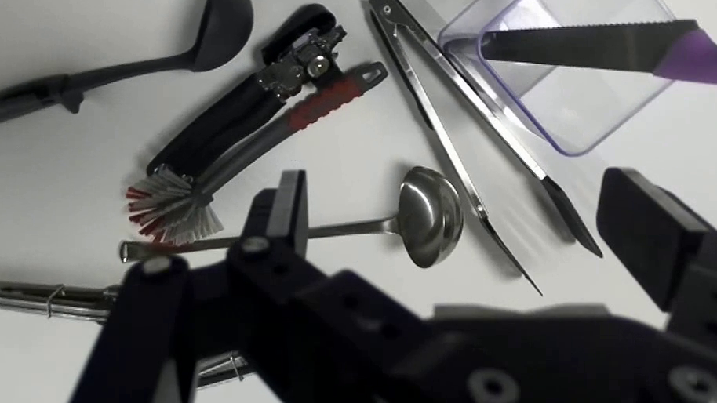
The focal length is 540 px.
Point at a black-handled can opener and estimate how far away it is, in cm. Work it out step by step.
Location: (300, 56)
Edge pixels: (188, 177), (336, 24)
Span in the image = √((336 − 188)² + (177 − 24)²) = 213 px
Real span ≈ 19.3 cm
Depth = focal length × real span / span in the image = 540 × 19.3 / 213 = 48.9 cm
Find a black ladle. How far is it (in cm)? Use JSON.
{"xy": [227, 19], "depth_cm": 40.8}
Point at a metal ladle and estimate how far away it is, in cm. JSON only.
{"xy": [425, 221], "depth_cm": 48.9}
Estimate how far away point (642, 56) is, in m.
0.329
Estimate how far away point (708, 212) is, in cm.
52.5
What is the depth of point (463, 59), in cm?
48.0
